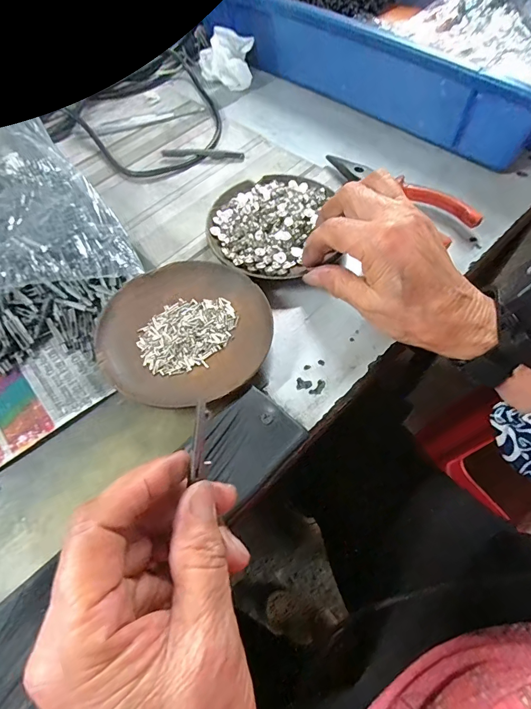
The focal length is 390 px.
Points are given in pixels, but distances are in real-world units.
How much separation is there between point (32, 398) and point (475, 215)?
0.351 meters

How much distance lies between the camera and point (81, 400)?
25.2 cm

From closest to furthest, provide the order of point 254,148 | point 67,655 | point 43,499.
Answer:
point 67,655 < point 43,499 < point 254,148

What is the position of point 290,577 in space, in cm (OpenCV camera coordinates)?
(4.9, 43.9, 76.6)

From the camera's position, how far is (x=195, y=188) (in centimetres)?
35.9

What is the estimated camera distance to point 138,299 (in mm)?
279

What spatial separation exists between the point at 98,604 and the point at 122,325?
180 millimetres

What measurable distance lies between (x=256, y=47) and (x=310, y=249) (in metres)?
0.335

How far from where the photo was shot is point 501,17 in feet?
1.387

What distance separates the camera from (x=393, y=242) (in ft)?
0.712

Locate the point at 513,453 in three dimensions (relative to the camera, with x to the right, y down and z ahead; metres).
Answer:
(0.174, 0.069, 0.272)

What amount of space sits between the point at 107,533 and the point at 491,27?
594 millimetres

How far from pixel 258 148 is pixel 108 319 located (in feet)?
0.794

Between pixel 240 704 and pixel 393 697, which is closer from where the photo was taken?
pixel 240 704

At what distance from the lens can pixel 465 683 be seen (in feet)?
0.770

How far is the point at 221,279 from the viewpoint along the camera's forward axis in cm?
28.6

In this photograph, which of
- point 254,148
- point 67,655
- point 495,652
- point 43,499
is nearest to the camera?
point 67,655

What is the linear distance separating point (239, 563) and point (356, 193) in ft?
0.714

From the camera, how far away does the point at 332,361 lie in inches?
10.43

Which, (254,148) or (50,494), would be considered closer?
(50,494)

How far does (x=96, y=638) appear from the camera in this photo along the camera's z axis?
11.6cm

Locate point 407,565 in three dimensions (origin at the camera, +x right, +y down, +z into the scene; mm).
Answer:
(141, 210, 387)

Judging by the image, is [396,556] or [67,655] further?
[396,556]
